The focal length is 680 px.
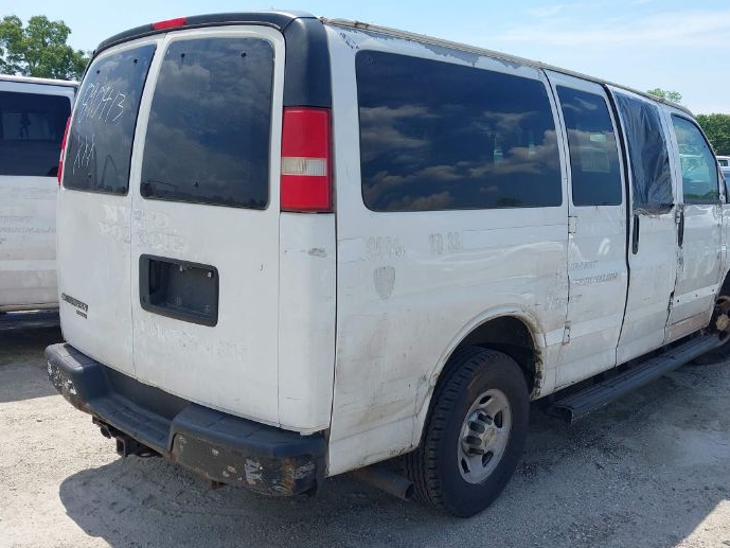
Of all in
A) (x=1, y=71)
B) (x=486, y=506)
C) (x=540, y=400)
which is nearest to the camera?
(x=486, y=506)

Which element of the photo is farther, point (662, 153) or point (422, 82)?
point (662, 153)

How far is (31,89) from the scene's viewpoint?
19.6 ft

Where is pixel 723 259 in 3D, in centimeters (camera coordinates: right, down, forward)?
(313, -13, 581)

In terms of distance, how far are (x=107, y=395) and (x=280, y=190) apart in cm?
158

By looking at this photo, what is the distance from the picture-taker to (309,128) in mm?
2567

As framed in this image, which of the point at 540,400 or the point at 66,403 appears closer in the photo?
the point at 540,400

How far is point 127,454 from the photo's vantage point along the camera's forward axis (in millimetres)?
3411

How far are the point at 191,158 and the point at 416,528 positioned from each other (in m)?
2.12

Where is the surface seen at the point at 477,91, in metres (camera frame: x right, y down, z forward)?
(0.55, -0.90, 3.33)

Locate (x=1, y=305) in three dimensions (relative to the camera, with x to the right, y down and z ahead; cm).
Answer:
(-308, 27, 590)

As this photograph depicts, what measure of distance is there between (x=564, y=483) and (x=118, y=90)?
10.7 ft

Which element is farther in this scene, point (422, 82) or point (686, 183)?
point (686, 183)

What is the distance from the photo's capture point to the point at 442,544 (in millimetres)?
3303

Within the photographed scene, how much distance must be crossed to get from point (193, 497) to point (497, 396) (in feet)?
5.65

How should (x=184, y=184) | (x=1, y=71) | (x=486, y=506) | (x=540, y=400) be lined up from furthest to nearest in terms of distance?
(x=1, y=71)
(x=540, y=400)
(x=486, y=506)
(x=184, y=184)

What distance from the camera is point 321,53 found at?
262cm

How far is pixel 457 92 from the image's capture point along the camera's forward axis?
3.22m

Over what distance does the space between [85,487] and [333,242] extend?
7.55ft

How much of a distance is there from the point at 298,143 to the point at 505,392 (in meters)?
1.81

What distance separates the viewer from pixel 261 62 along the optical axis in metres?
2.70

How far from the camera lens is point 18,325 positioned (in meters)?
5.80

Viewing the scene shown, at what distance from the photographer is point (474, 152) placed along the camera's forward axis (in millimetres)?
3275
